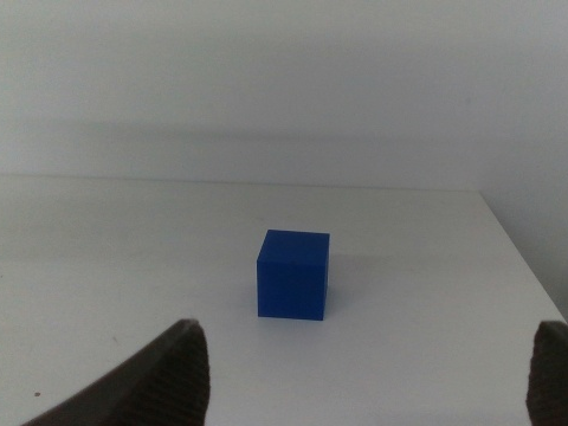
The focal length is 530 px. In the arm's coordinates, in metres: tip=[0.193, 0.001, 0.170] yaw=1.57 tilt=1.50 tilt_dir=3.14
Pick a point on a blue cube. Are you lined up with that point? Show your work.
Blue cube: pixel (292, 259)
Going straight down, the gripper lands: below the image
Offset right in the image ≈ -0.036 m
Offset up in the image ≈ 0.252 m
Image right, in the arm's axes = (cos(yaw), sin(yaw)) = (cos(1.57), sin(1.57)) = (0.001, 1.000)
Image up, in the arm's axes = (-sin(yaw), cos(yaw)) = (-1.000, 0.001)
Move = offset right × image right + offset up × image up = -0.036 × (0.001, 1.000) + 0.252 × (-1.000, 0.001) = (-0.252, -0.036) m
New position = tip + move = (0.193, 0.001) + (-0.252, -0.036) = (-0.059, -0.035) m
Length of the move = √((-0.252)² + (-0.036)²) = 0.255 m
Lined up (within 0.02 m)? 0.255 ≥ 0.02, so no
